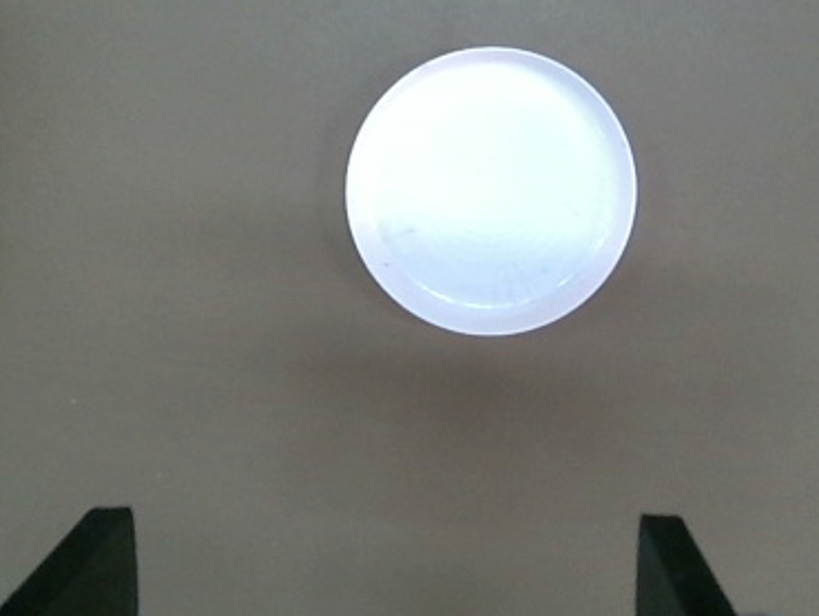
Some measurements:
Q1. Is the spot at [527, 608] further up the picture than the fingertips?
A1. no

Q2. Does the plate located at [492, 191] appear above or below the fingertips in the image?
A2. above

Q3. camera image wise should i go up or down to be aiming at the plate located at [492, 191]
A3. up

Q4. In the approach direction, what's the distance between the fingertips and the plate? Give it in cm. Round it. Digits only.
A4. 40

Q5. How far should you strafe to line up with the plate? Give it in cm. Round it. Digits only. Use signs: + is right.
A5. 4

